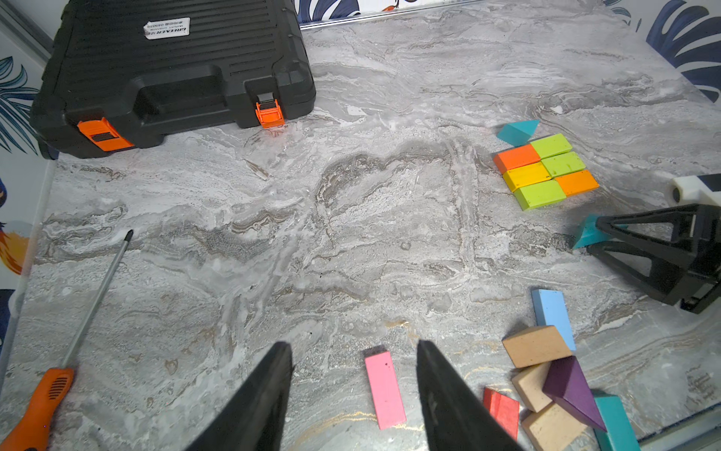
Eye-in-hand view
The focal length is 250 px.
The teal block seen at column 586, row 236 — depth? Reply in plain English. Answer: It's roughly 33.0 centimeters from the lens.
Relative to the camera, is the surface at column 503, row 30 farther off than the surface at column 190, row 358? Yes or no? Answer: Yes.
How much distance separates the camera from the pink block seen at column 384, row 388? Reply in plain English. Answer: The camera is 26.3 centimeters from the pink block seen at column 384, row 388.
